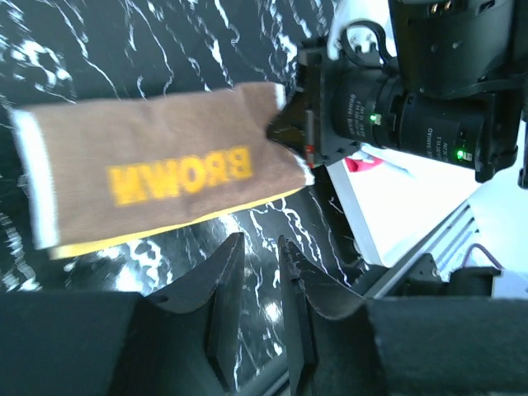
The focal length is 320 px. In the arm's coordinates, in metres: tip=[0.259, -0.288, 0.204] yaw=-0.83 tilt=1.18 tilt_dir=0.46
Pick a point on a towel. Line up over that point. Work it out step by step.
Towel: pixel (121, 171)
Where the gripper would land: (147, 258)
Gap right in the picture: about -0.035 m
Gap up in the picture: about 0.074 m
Picture right, in the arm's axes = (cos(yaw), sin(yaw)) = (cos(-0.83), sin(-0.83)) = (0.675, -0.738)
Picture up, in the arm's axes = (-sin(yaw), cos(yaw)) = (0.738, 0.675)
Move = gap right * picture right + gap up * picture up = -0.035 * (0.675, -0.738) + 0.074 * (0.738, 0.675) = (0.031, 0.076) m
Goal = tip + move = (0.259, -0.288) + (0.031, 0.076) = (0.290, -0.212) m
Length of the move = sqrt(0.031^2 + 0.076^2) = 0.082 m
Already lined up (within 0.02 m)? 0.082 >= 0.02, so no
